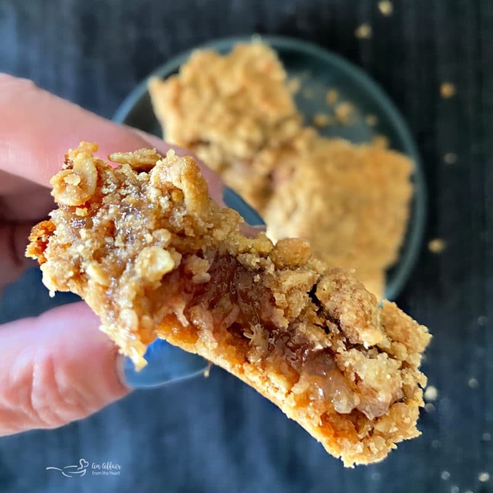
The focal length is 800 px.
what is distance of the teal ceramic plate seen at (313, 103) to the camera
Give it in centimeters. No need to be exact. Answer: Depth: 40 cm.
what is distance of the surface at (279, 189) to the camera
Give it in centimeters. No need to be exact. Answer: Depth: 36 cm.
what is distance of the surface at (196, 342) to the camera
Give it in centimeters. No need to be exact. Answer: Depth: 23 cm.
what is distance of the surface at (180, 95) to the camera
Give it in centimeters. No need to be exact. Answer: Depth: 37 cm.
